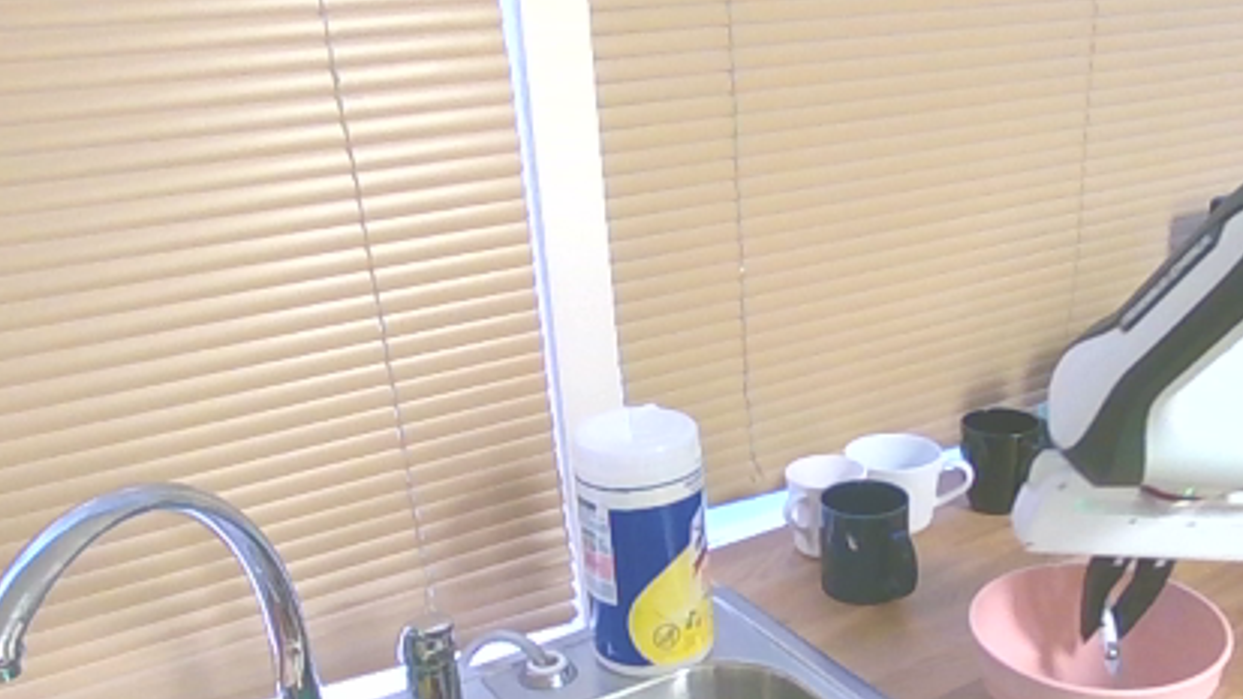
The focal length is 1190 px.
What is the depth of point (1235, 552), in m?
0.881
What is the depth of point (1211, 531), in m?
0.869
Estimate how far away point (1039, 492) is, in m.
0.848
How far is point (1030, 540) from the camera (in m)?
0.872
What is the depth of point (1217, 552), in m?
0.881
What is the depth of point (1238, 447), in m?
0.681
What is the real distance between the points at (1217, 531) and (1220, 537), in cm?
0.7
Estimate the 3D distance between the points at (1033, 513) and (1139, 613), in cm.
14.6
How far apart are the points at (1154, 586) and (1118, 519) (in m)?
0.084
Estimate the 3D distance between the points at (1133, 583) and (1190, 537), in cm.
6.4
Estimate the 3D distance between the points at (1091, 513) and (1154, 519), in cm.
4.7
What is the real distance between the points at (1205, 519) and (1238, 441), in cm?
19.8
